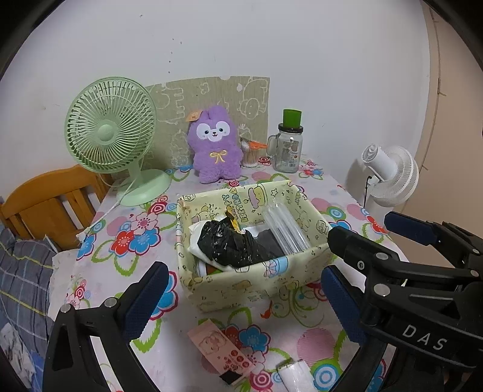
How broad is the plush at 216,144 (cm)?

12.9 cm

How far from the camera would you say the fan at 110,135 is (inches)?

10.5 in

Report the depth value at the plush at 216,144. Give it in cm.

45.8 cm

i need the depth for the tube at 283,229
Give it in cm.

26.5 cm

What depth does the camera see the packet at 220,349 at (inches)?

7.2 in

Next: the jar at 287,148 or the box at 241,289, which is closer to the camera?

the box

